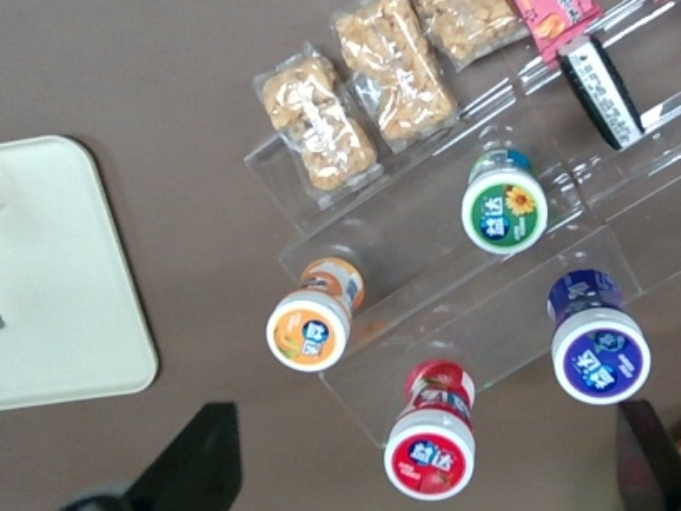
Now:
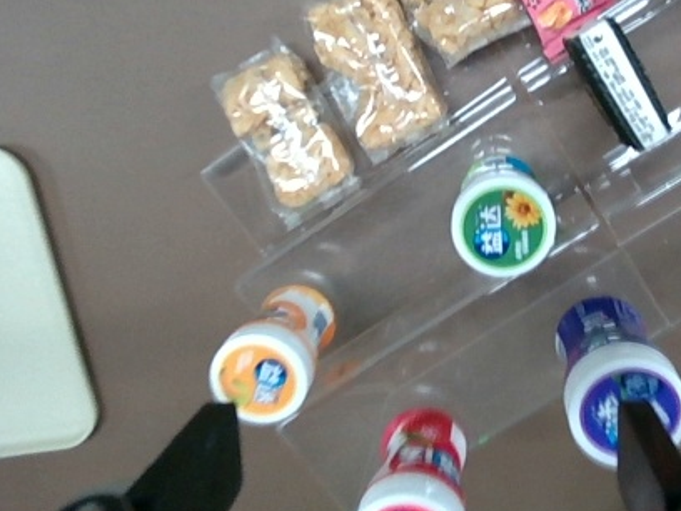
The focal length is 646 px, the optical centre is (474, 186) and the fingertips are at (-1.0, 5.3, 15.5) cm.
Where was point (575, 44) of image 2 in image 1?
[564, 61]
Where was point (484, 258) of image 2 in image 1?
[489, 238]
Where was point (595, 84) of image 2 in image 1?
[580, 94]
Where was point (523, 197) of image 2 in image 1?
[520, 190]
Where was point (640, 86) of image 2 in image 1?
[618, 96]
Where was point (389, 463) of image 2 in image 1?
[413, 402]
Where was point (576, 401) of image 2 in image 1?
[561, 353]
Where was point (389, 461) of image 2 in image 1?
[413, 401]
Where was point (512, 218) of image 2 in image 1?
[511, 207]
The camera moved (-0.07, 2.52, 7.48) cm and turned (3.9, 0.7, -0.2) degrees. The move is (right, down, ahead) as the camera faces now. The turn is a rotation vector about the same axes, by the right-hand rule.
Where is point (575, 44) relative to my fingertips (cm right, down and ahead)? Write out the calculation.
Match in image 1: (564, 61)
Lens distortion: small
Without the rotation = (564, 61) rotated by (-3.9, -0.7, 0.2) degrees = (555, 107)
Shift in y = 107 - 44 = 63 px
Pixels from centre = 107 - 186 = -79 px
Depth = (focal length * move down - pixels from centre * move ahead) / shift = (646 * 2.52 - (-79) * 7.48) / 63 = (1627.92 - (-590.92)) / 63 = 2218.84 / 63 = 35.2 cm
Right of the camera = (x - centre x) * depth / focal length = (575 - 474) * 35.2 / 646 = 5.5 cm
Down from the camera = (y - centre y) * depth / focal length = (44 - 186) * 35.2 / 646 = -7.7 cm
Offset = (right, down, depth) - fingertips = (5.5, -7.7, 35.2) - (-1.0, 5.3, 15.5) = (6.5, -13.0, 19.7) cm
Between the fingers? no
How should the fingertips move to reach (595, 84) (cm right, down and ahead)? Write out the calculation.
Match in image 1: (580, 94)
Lens distortion: small
Without the rotation = (580, 94) rotated by (-3.9, -0.7, 0.2) degrees = (571, 139)
Shift in y = 139 - 84 = 55 px
Pixels from centre = 139 - 186 = -47 px
Depth = (focal length * move down - pixels from centre * move ahead) / shift = (646 * 2.52 - (-47) * 7.48) / 55 = (1627.92 - (-351.56)) / 55 = 1979.48 / 55 = 36.0 cm
Right of the camera = (x - centre x) * depth / focal length = (595 - 474) * 36.0 / 646 = 6.7 cm
Down from the camera = (y - centre y) * depth / focal length = (84 - 186) * 36.0 / 646 = -5.7 cm
Offset = (right, down, depth) - fingertips = (6.7, -5.7, 36.0) - (-1.0, 5.3, 15.5) = (7.7, -11.0, 20.5) cm
Between the fingers? no
